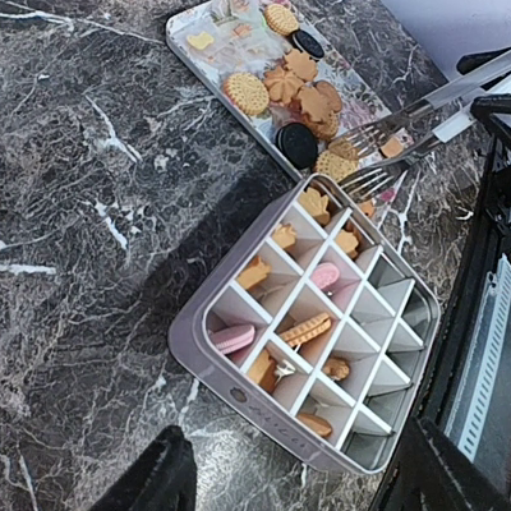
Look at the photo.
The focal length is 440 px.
Query: the brown cookie @ (298,61) less than 30 cm from the end effector fingertips
Options: No | Yes
Result: No
